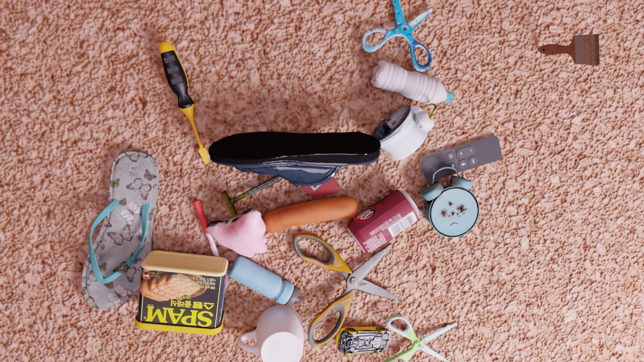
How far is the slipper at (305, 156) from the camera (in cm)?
72.5
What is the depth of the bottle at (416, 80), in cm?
75.9
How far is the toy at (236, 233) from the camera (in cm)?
75.4
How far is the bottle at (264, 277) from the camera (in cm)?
78.2
